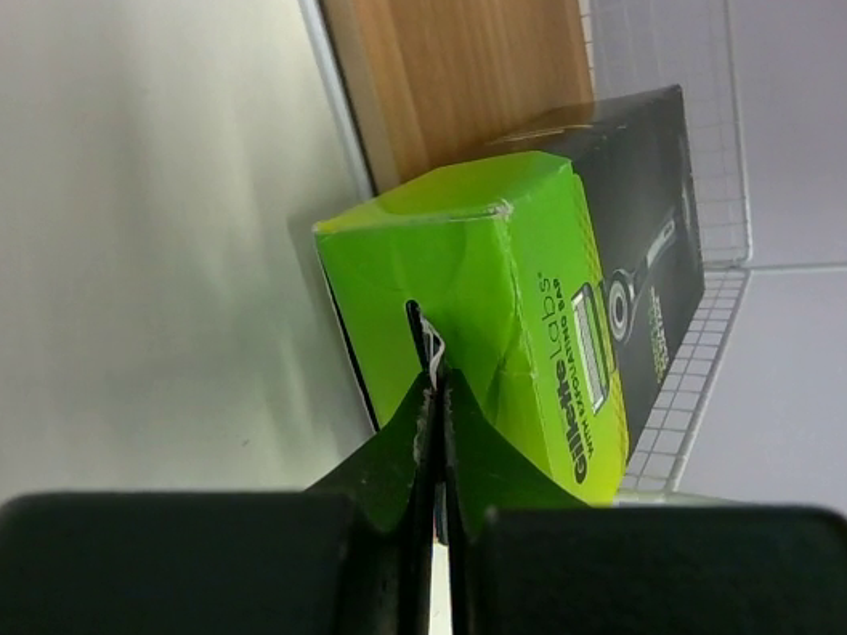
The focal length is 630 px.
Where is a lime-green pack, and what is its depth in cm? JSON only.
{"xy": [485, 239], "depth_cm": 13.2}
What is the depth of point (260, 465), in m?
0.16
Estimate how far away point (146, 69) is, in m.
0.14
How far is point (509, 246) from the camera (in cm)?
13.1
